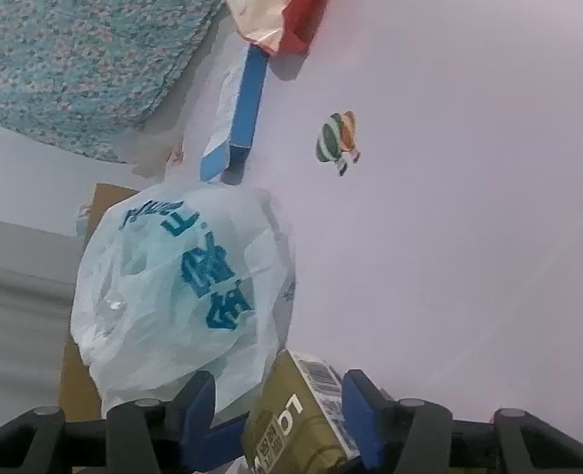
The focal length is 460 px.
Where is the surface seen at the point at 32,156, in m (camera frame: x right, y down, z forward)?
(-1.166, -0.392, 1.829)

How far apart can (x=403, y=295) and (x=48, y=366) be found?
5.708 ft

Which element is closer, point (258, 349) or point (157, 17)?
point (258, 349)

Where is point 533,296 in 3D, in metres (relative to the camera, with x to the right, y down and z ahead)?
(0.071, 0.016, 0.121)

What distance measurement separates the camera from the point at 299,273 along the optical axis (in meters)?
0.257

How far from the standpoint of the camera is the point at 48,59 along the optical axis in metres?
1.677

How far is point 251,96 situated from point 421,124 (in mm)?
242

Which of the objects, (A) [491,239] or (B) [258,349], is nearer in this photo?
(A) [491,239]

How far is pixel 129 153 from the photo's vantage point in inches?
80.63

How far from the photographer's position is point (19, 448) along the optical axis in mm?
69

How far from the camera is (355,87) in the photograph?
24.2cm

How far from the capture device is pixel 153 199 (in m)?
0.300

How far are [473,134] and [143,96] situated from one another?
1.957 m

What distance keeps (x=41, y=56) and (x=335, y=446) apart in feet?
6.759

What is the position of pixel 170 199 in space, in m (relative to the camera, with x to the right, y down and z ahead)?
(-0.076, -0.025, 0.282)

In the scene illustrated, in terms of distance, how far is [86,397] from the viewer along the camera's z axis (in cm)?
59.7

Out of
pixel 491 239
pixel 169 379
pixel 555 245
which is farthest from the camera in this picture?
pixel 169 379

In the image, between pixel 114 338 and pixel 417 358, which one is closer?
pixel 417 358

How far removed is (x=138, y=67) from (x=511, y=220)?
6.398 ft

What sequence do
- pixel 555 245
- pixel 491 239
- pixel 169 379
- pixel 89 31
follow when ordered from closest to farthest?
pixel 555 245 → pixel 491 239 → pixel 169 379 → pixel 89 31

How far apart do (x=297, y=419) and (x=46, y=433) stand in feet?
0.335

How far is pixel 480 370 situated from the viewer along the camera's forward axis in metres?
0.132

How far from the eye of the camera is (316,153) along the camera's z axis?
0.890 feet
